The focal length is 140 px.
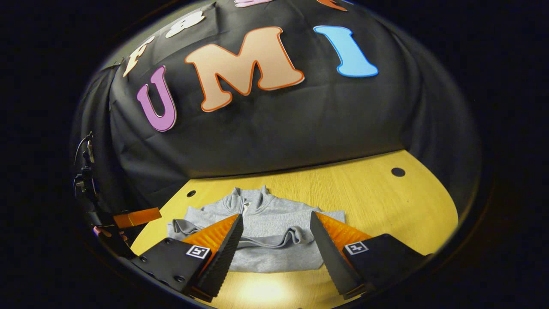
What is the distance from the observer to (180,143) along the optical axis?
1.672ft

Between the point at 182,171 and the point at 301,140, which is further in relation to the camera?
the point at 182,171

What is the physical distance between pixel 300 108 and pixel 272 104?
0.294ft

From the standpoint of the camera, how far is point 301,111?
0.416 m

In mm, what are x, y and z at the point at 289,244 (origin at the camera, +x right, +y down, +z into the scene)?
(29, 193, 218)

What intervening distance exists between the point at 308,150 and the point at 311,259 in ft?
1.226

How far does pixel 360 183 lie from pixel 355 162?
122 mm

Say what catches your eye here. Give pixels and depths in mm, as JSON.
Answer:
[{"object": "sweatshirt", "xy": [274, 253], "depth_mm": 204}]

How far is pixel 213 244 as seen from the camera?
0.252ft

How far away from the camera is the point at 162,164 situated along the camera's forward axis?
56.3 centimetres

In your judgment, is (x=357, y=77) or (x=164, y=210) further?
(x=164, y=210)

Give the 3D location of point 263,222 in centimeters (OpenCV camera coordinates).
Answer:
(-2.7, 17.1, 29.0)

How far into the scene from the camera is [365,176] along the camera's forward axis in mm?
359

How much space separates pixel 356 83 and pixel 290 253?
563mm

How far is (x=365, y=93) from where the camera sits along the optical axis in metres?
0.341

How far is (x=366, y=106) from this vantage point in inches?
14.07

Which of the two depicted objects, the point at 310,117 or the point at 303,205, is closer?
the point at 303,205

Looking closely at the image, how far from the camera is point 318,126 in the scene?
0.422m
